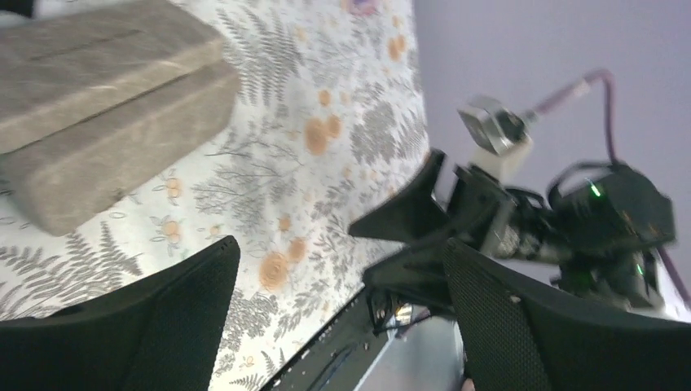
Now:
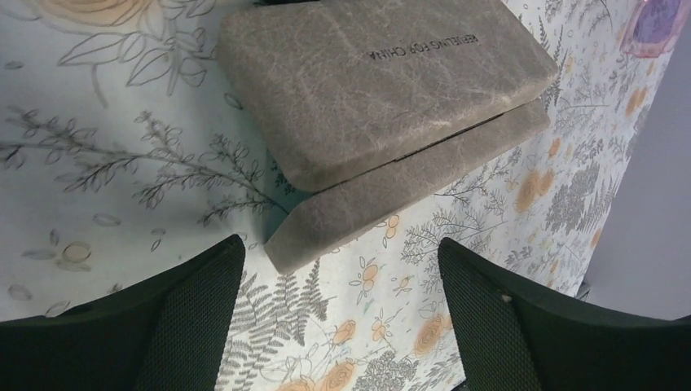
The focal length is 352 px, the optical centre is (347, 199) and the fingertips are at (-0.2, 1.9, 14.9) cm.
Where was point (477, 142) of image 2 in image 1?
[163, 97]
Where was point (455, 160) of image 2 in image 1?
[142, 110]
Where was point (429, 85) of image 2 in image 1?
[88, 67]
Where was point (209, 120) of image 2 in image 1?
out of view
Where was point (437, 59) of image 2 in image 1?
[99, 50]
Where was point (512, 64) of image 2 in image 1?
[173, 40]
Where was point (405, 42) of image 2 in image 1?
[67, 45]
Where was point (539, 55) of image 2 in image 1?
[200, 30]
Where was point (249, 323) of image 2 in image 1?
[55, 289]
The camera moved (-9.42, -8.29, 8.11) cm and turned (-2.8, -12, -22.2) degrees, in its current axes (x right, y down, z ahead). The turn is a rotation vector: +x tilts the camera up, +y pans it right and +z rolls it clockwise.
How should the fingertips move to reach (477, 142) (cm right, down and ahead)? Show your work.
Same point in image 1: (163, 97)
Lens distortion: small
With the camera's turn undone = (163, 97) rotated by (2.8, 12, 22.2) degrees = (296, 41)
Shift in x = 296 − 477 = -181 px
Pixels from centre = 296 − 347 = -51 px
Depth = (focal length × move right − pixels from centre × move ahead) ÷ shift = (352 × (-9.42) − (-51) × 8.11) ÷ (-181) = (-3315.84 − (-413.61)) ÷ (-181) = -2902.23 ÷ (-181) = 16.0 cm
Right of the camera = (x − centre x) × depth ÷ focal length = (477 − 347) × 16.0 ÷ 352 = 5.9 cm
Down from the camera = (y − centre y) × depth ÷ focal length = (142 − 199) × 16.0 ÷ 352 = -2.6 cm
From the fingertips = (right, down, depth) − fingertips = (5.9, -2.6, 16.0) − (-0.2, 1.9, 14.9) = (6.1, -4.5, 1.1) cm
Between the fingers? no
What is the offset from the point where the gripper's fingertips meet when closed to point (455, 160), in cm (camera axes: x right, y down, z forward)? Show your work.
Same point in image 1: (142, 110)
Lens distortion: small
With the camera's turn undone = (142, 110) rotated by (2.8, 12, 22.2) degrees = (274, 47)
Shift in x = 274 − 455 = -181 px
Pixels from centre = 274 − 347 = -73 px
Depth = (focal length × move right − pixels from centre × move ahead) ÷ shift = (352 × (-9.42) − (-73) × 8.11) ÷ (-181) = (-3315.84 − (-592.03)) ÷ (-181) = -2723.81 ÷ (-181) = 15.0 cm
Right of the camera = (x − centre x) × depth ÷ focal length = (455 − 347) × 15.0 ÷ 352 = 4.6 cm
Down from the camera = (y − centre y) × depth ÷ focal length = (160 − 199) × 15.0 ÷ 352 = -1.7 cm
From the fingertips = (right, down, depth) − fingertips = (4.6, -1.7, 15.0) − (-0.2, 1.9, 14.9) = (4.8, -3.6, 0.1) cm
Between the fingers? no
